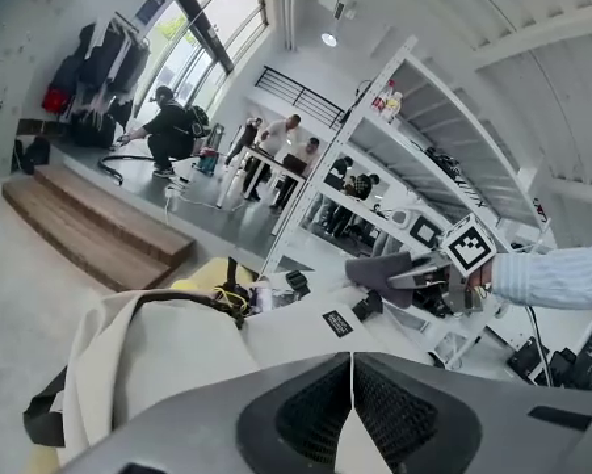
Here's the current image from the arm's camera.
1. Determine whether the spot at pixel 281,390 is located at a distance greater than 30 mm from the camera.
yes
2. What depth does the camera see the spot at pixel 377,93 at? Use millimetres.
The depth is 808 mm.
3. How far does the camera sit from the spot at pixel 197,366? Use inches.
Somewhere near 5.9 in.
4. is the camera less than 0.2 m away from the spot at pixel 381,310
no
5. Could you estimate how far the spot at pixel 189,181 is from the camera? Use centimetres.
Somewhere near 261.6 cm.
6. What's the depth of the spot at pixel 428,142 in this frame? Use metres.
Roughly 1.375 m.
